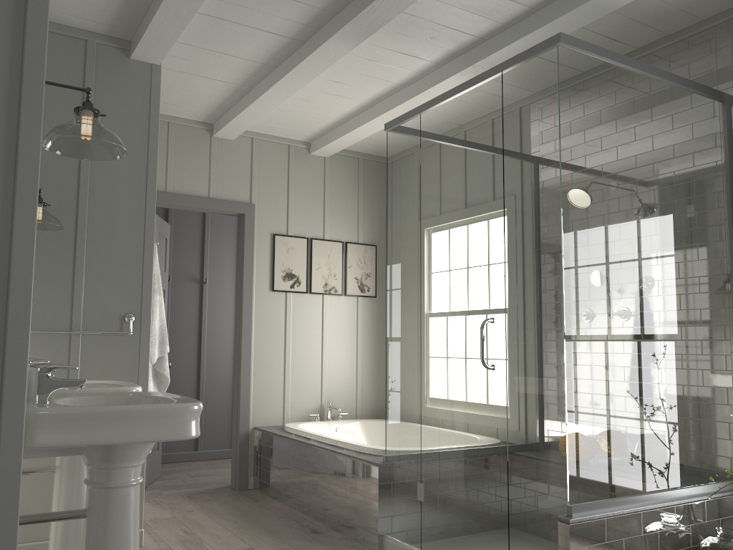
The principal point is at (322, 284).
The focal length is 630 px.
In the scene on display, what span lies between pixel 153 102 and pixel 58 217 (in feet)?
2.82

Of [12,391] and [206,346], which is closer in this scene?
[12,391]

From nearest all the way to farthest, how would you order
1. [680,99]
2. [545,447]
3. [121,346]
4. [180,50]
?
[545,447] < [680,99] < [121,346] < [180,50]

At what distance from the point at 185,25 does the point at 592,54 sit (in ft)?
6.34

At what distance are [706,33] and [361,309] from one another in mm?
3102

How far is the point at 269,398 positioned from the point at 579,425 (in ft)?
9.45

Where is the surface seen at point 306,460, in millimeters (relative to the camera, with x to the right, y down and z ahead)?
(-106, 1137, 4106)

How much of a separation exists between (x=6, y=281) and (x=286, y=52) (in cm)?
255

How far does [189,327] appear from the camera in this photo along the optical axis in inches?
237

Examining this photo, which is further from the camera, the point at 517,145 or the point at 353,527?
the point at 353,527

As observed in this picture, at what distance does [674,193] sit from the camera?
9.45 feet

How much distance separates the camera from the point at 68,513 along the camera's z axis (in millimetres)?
2007

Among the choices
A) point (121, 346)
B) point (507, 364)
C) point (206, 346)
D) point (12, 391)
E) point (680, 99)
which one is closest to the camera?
point (12, 391)

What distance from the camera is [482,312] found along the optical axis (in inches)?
112

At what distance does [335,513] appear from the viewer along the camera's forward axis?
375 cm

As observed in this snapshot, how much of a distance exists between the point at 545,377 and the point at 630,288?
0.56 m

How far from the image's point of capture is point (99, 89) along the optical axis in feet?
11.4

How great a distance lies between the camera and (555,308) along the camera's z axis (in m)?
2.50

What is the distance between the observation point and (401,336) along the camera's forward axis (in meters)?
3.37

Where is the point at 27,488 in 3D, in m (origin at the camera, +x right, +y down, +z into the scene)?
(-1.47, 1.02, 3.16)

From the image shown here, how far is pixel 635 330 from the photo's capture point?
2.66 meters

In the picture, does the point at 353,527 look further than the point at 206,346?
No

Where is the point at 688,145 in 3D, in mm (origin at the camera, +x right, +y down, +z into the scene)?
(1714, -655, 2962)
